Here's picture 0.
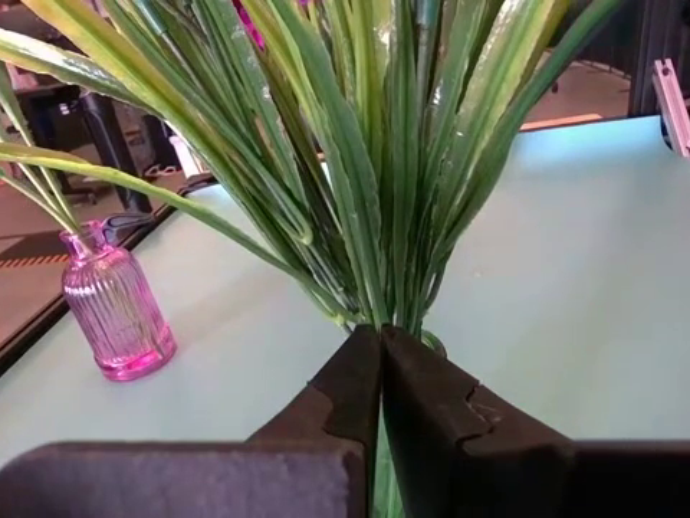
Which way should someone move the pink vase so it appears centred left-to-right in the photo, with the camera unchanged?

right

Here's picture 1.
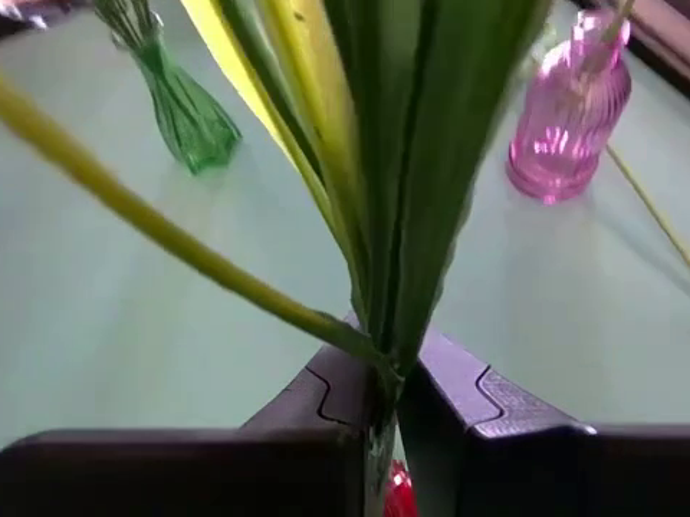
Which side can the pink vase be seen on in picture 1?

right

